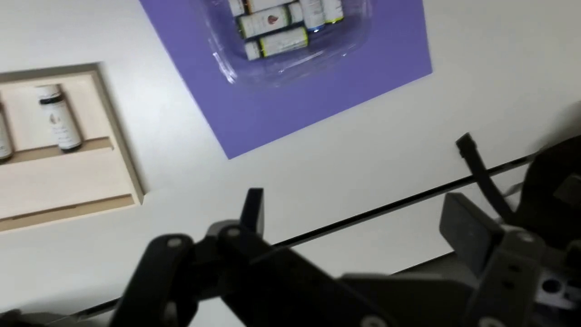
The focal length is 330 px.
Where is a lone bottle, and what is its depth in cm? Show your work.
Pixel: (59, 120)
Edges: (45, 85), (73, 151)
Span in the image = √((73 - 45)² + (151 - 85)²) = 72 px
True span ≈ 8.1 cm
Distance = focal length · true span / span in the image = 330 · 8.1 / 72 = 37.1 cm
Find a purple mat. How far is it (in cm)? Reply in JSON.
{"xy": [273, 118], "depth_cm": 47.2}
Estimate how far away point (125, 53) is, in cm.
39.3
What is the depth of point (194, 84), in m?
0.426
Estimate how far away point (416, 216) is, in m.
0.627
